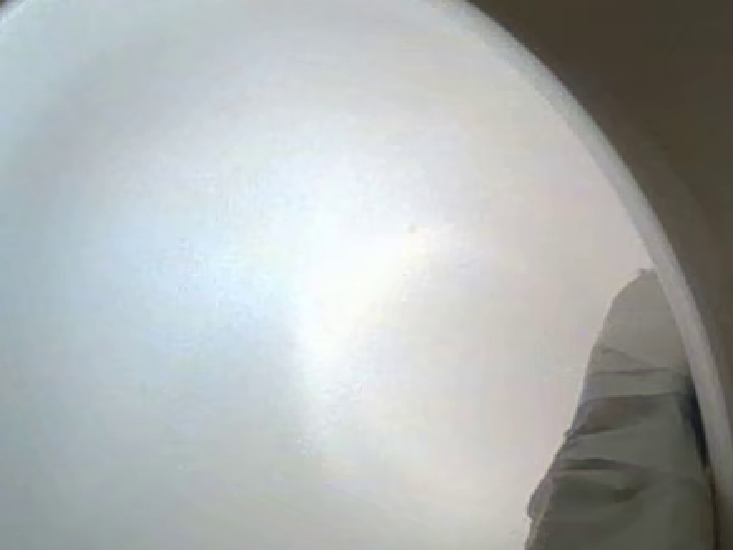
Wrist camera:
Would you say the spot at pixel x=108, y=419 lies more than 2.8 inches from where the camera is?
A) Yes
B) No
A)
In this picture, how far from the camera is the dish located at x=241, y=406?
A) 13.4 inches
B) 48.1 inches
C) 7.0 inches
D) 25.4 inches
C)
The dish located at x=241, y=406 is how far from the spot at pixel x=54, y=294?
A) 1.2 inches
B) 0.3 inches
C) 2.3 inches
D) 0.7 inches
A)
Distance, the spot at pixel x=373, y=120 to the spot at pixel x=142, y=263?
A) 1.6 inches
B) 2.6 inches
A)
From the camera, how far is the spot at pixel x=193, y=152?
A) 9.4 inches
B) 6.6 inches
B)
